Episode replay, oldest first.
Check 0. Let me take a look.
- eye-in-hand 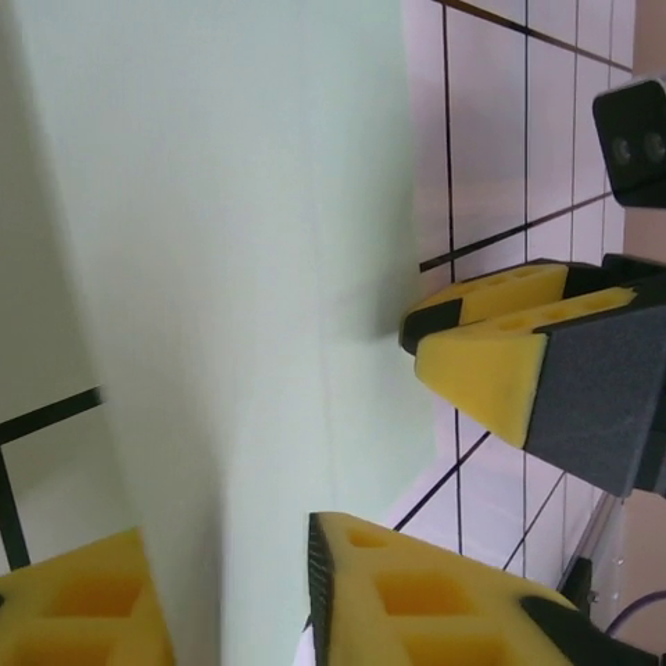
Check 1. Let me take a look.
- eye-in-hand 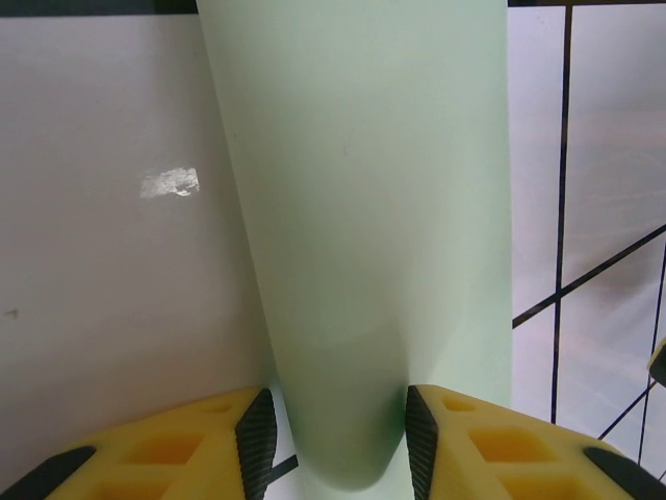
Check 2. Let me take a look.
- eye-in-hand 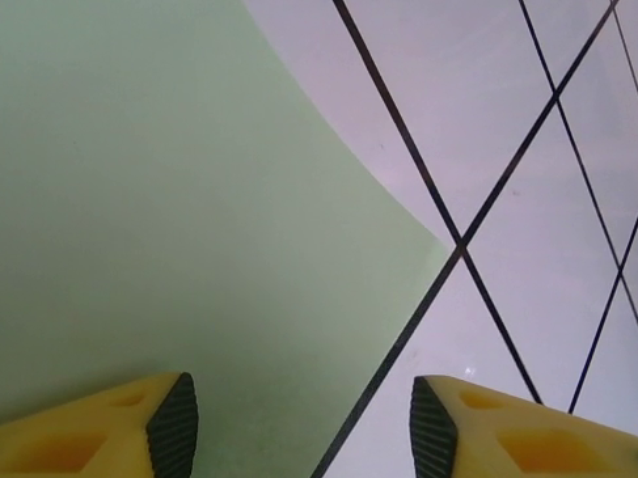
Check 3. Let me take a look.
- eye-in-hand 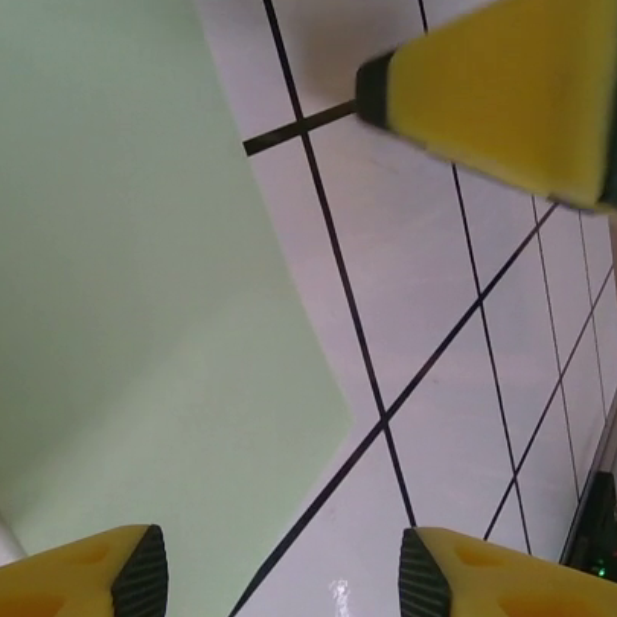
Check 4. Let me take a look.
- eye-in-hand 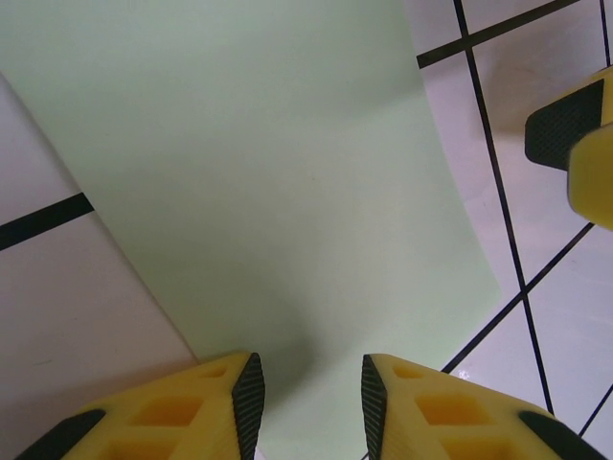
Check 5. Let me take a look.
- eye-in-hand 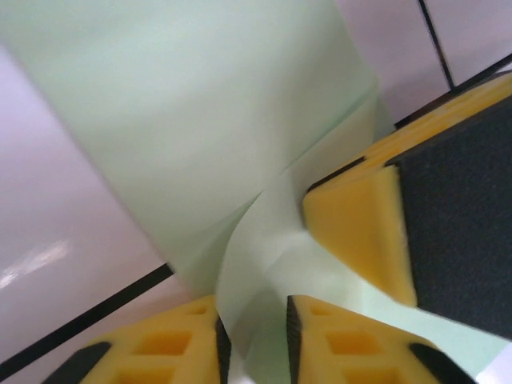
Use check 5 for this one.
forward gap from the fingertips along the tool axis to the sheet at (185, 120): 2 centimetres
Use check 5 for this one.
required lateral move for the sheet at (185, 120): Left
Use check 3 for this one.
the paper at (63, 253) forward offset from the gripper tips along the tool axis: 4 centimetres
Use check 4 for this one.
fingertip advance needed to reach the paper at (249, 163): 2 centimetres
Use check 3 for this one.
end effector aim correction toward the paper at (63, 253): 4 centimetres to the left; 4 centimetres up
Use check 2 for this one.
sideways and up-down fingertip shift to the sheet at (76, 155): 4 centimetres to the left; 4 centimetres up
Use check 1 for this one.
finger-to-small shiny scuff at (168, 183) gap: 6 centimetres
